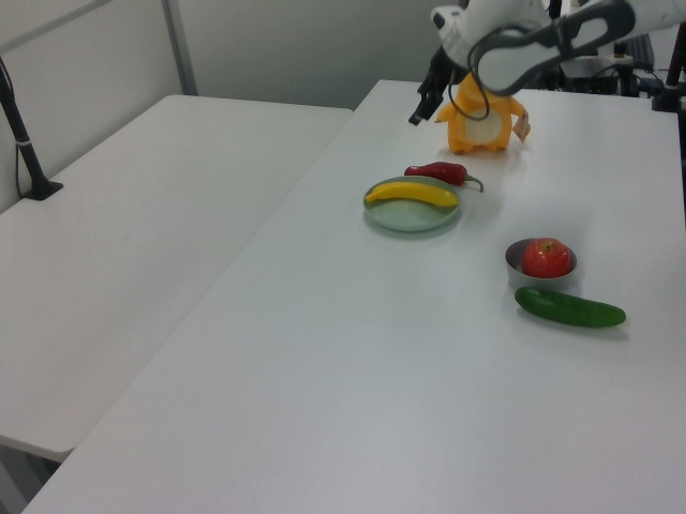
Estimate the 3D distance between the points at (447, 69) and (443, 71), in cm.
1.1
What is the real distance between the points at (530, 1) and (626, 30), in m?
0.189
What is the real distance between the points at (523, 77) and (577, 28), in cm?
11.1
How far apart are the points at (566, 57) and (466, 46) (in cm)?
21.5
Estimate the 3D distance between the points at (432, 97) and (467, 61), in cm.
9.5
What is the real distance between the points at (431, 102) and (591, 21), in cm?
35.7
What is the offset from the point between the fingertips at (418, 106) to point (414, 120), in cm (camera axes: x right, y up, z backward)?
-1.3, -3.8, 4.2
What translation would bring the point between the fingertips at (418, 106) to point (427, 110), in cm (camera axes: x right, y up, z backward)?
0.8, -2.5, 7.3
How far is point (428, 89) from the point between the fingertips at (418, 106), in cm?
8.3
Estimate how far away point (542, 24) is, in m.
1.089
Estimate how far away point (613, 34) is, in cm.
95.1
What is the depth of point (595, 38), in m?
0.963
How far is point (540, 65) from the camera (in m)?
1.023
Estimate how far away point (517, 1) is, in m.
1.074
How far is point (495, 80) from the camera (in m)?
1.065
